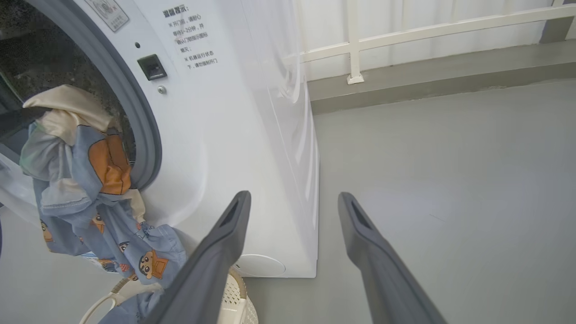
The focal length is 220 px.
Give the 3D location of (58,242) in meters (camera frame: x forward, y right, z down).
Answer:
(0.302, -0.332, 0.117)

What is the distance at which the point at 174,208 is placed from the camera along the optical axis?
351 millimetres

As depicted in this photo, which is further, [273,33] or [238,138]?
[273,33]

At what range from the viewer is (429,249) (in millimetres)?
444

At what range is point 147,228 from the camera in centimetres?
33.8

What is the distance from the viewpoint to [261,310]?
429mm

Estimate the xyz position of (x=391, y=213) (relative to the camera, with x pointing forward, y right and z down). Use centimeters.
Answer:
(53.0, 25.1, 12.5)

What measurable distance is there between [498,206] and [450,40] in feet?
2.534

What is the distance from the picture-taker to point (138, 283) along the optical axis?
0.416 metres

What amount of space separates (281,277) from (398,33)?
0.902m

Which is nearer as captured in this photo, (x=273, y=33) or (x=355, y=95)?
(x=273, y=33)

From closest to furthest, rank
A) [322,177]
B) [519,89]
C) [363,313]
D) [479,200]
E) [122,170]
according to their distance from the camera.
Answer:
[122,170]
[363,313]
[479,200]
[322,177]
[519,89]

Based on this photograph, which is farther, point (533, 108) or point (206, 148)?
point (533, 108)

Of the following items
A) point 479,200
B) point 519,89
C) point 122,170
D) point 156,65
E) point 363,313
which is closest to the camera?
point 156,65

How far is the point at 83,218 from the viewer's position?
11.00 inches

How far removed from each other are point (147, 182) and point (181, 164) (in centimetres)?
7.9

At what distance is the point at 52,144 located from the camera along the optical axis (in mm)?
265

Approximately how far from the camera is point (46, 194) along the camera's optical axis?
0.252 meters

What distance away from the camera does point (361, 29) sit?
33.30 inches

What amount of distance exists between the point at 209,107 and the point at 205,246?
165mm

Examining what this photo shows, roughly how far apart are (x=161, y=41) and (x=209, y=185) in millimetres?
167

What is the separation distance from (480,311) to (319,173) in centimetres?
44.4

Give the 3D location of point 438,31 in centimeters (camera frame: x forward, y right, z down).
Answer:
(78.2, 55.0, -47.5)
